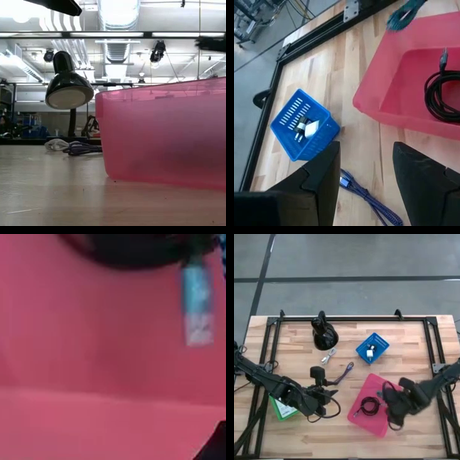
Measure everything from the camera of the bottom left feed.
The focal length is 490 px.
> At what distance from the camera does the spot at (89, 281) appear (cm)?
About 22.6 cm from the camera.
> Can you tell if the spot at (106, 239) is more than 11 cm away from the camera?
Yes.
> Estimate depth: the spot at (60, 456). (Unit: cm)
It's about 23.7 cm away.
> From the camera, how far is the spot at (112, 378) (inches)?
About 9.0 in.
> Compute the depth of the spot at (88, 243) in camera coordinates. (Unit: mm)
It's about 220 mm away.
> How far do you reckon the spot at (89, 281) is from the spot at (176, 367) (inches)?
Estimated: 2.1 in.
